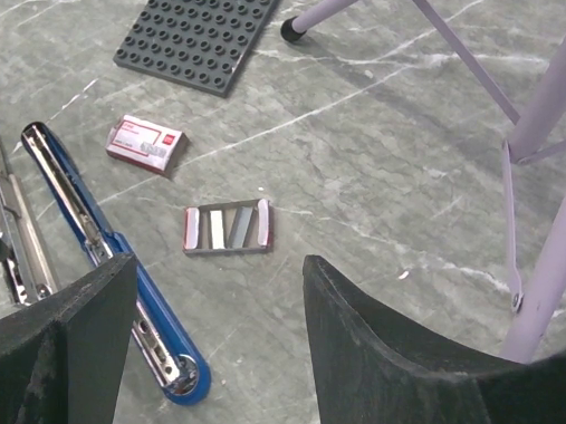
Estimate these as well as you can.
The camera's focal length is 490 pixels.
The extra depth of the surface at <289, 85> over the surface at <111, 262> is 29.9 centimeters.
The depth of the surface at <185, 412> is 34.9 centimeters.
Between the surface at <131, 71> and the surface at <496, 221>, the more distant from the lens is the surface at <131, 71>.
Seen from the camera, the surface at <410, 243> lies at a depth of 36.8 centimeters.
